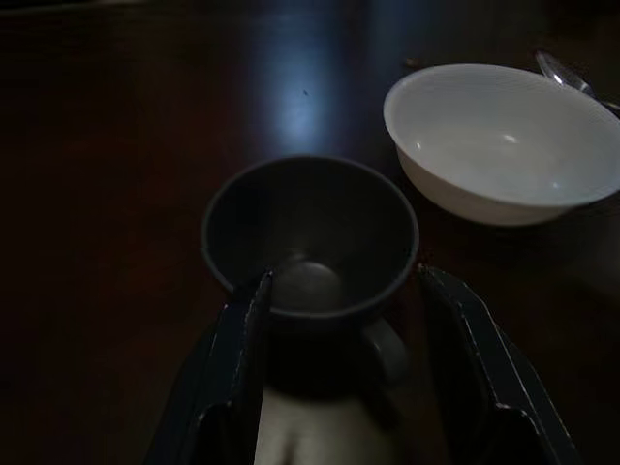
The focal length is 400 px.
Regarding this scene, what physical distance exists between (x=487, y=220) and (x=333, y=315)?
146 mm

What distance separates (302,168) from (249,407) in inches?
6.40

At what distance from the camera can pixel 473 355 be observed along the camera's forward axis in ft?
0.235

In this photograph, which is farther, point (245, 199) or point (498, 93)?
point (498, 93)

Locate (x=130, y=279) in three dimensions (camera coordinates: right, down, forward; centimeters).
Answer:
(-11.1, 2.9, 23.9)

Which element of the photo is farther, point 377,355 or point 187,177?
point 187,177

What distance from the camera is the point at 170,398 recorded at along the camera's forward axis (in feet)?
0.213

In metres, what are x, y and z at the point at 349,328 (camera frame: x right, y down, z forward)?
(0.015, 0.041, 0.167)

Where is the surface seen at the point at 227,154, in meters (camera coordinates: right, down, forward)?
(-0.070, -0.063, 0.323)

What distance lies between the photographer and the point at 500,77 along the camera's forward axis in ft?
1.026

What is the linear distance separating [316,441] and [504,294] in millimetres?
143

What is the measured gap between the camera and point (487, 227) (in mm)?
282

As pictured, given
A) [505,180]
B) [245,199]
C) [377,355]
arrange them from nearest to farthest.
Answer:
[377,355], [245,199], [505,180]

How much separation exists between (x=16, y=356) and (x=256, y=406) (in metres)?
0.195

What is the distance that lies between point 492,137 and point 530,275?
0.389 feet

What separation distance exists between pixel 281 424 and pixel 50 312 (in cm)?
14.6

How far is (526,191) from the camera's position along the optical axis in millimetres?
284

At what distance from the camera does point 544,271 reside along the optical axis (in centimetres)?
25.5

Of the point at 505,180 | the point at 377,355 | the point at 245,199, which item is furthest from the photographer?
the point at 505,180

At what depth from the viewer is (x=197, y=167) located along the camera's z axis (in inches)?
12.23

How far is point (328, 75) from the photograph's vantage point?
0.412 meters

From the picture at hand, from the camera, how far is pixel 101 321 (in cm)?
22.0
